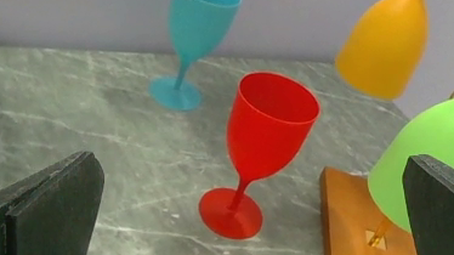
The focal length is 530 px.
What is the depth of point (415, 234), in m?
0.14
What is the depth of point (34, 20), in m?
0.71
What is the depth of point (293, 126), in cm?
48.2
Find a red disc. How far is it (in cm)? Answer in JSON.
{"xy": [234, 224], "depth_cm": 57.9}
